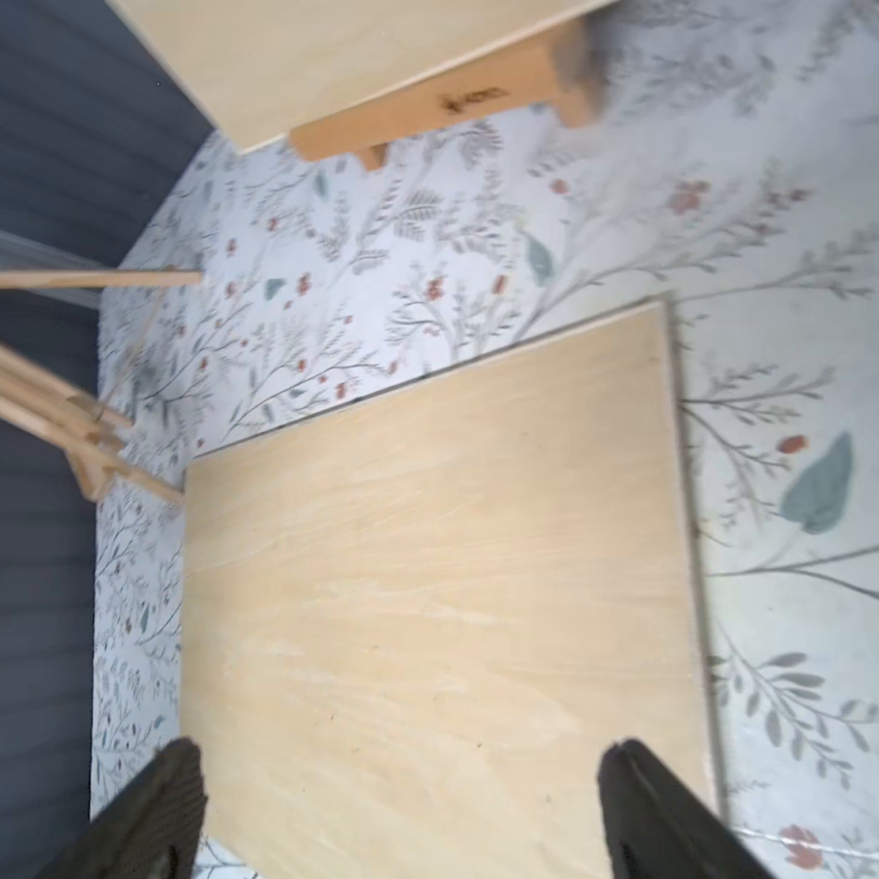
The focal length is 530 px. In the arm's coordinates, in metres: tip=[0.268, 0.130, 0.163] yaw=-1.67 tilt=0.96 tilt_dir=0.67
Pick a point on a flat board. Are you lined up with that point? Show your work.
Flat board: pixel (439, 577)
Where the gripper would land, going straight down: (696, 661)
Gap right in the image ≈ -0.130 m
Gap up in the image ≈ 0.027 m
Image right, in the arm's axes = (cos(yaw), sin(yaw)) = (cos(-1.67), sin(-1.67)) = (-0.099, -0.995)
Image up, in the arm's axes = (-sin(yaw), cos(yaw)) = (0.995, -0.099)
Move = gap right × image right + gap up × image up = -0.130 × (-0.099, -0.995) + 0.027 × (0.995, -0.099) = (0.040, 0.127) m
New position = tip + move = (0.268, 0.130) + (0.040, 0.127) = (0.308, 0.257) m
Distance to move = √(0.040² + 0.127²) = 0.133 m
Lined up (within 0.02 m)? 0.133 ≥ 0.02, so no
